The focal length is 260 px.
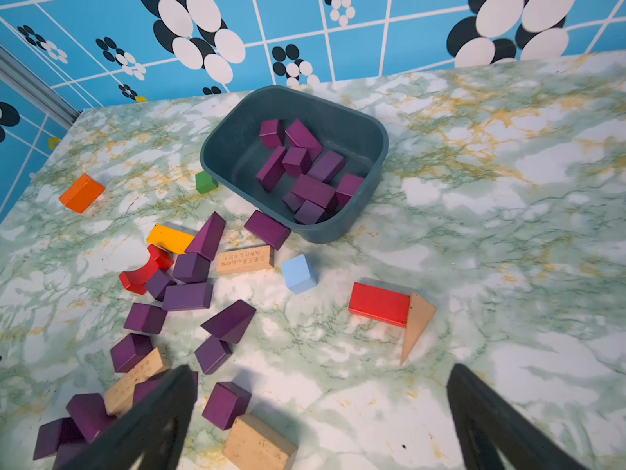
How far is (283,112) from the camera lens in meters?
0.408

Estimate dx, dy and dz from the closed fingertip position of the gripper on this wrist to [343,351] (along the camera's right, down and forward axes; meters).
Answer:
(0.031, 0.066, 0.182)

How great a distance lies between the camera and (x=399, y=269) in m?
0.301

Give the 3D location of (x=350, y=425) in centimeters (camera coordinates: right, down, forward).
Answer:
(3.5, 16.8, 25.0)

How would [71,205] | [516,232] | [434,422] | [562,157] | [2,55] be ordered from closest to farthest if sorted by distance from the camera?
[434,422]
[516,232]
[562,157]
[71,205]
[2,55]

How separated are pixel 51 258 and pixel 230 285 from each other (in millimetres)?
337

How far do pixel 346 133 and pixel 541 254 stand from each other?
25.9 centimetres

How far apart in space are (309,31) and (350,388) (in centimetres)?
47.7

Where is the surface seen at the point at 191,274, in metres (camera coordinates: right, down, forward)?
(-0.152, 0.046, 0.329)

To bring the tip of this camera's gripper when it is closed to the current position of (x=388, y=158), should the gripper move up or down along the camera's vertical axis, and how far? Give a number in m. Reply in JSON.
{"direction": "up", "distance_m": 0.151}

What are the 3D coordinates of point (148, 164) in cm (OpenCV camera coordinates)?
(-30.2, -12.1, 48.0)

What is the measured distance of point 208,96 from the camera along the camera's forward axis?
531mm

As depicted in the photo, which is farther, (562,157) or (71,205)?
(71,205)

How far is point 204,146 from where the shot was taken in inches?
14.47

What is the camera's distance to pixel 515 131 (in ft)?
1.129

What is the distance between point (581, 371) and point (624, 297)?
82 mm

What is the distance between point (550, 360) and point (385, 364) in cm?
14.5

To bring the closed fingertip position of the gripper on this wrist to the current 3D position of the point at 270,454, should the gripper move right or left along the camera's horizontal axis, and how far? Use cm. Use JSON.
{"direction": "left", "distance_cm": 3.8}

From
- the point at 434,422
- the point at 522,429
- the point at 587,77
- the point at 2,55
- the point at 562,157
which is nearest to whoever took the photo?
the point at 522,429

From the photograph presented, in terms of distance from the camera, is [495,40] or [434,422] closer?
[434,422]

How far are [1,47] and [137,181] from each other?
0.422 m

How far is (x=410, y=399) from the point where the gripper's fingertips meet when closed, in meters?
0.201

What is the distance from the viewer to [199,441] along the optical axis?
0.895 ft

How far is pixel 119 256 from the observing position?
40.1 centimetres

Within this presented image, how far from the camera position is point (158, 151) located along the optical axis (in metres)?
0.489

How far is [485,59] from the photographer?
0.411 metres

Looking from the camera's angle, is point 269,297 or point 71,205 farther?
point 71,205
